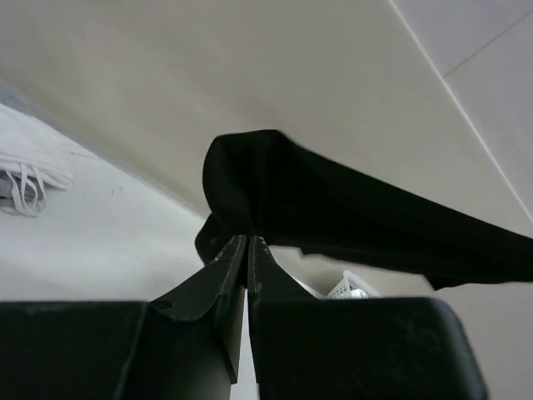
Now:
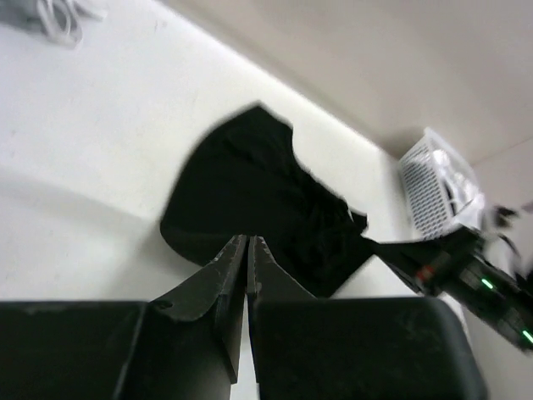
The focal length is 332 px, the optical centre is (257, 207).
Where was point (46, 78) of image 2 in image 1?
[5, 246]
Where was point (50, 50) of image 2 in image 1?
[14, 220]
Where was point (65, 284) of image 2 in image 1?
out of view
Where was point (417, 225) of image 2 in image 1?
hidden
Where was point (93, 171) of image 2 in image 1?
hidden
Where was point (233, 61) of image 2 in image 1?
[178, 216]
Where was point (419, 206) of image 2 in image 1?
hidden
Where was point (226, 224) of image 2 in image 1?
hidden
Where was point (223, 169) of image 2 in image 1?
hidden
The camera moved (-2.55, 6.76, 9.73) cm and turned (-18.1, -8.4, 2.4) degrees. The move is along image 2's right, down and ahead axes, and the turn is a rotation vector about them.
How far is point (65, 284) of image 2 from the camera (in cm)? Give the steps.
Match in image 1: out of view, so can't triangulate
Estimated depth ≈ 30.3 cm
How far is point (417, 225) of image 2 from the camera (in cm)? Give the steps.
Match in image 1: hidden, so can't triangulate
Estimated depth ≈ 74.4 cm
